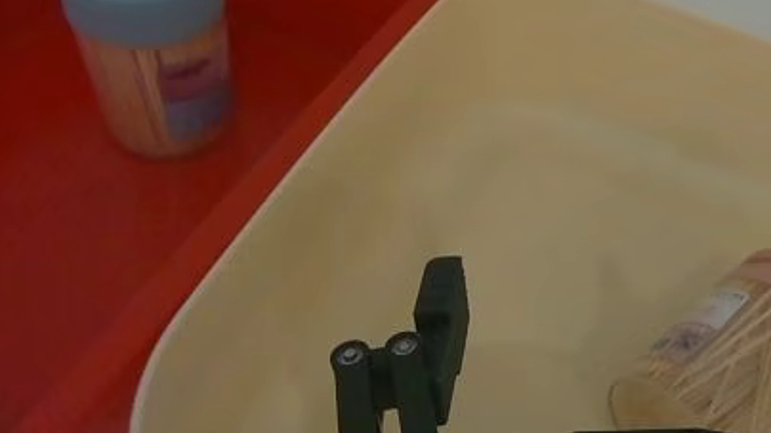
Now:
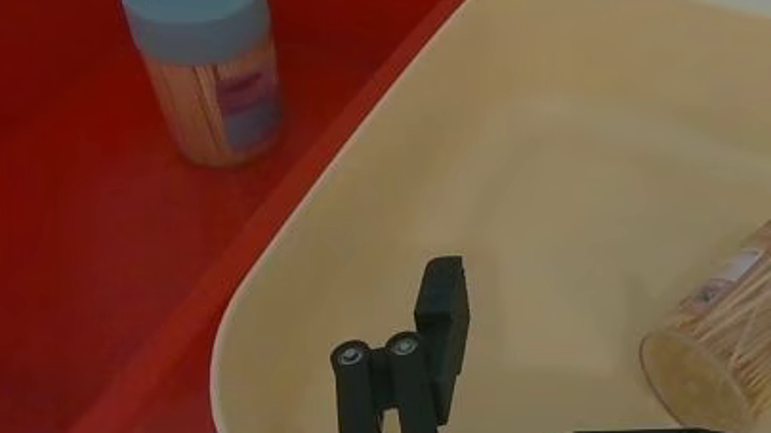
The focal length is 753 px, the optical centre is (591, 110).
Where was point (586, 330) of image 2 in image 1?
[553, 360]
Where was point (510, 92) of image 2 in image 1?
[483, 94]
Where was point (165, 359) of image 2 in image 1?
[77, 401]
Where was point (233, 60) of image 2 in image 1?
[180, 43]
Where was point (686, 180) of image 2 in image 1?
[663, 199]
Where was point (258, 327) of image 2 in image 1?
[192, 362]
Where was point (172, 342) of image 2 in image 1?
[88, 380]
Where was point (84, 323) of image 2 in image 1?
out of view
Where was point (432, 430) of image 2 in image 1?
on the gripper
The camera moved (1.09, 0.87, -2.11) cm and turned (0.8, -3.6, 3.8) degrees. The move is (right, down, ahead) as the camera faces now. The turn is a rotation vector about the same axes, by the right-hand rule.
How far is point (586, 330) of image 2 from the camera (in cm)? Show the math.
Same point in image 1: (553, 360)
Lens distortion: small
Corrected for the turn = (553, 360) rotated by (-0.8, 3.6, -3.8) degrees = (617, 372)
Shift in y = 372 - 330 = 42 px
Pixels from centre = 372 - 110 = 262 px
Depth = (focal length * move down - pixels from centre * move ahead) / shift = (753 * 0.87 - 262 * (-2.11)) / 42 = (655.11 - (-552.82)) / 42 = 1207.93 / 42 = 28.8 cm
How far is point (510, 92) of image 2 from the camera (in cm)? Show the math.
Same point in image 1: (483, 94)
Lens distortion: small
Corrected for the turn = (483, 94) rotated by (-0.8, 3.6, -3.8) degrees = (530, 110)
Shift in x = 530 - 510 = 20 px
Pixels from centre = 530 - 591 = -61 px
Depth = (focal length * move right - pixels from centre * move ahead) / shift = (753 * 1.09 - (-61) * (-2.11)) / 20 = (820.77 - 128.71) / 20 = 692.06 / 20 = 34.6 cm
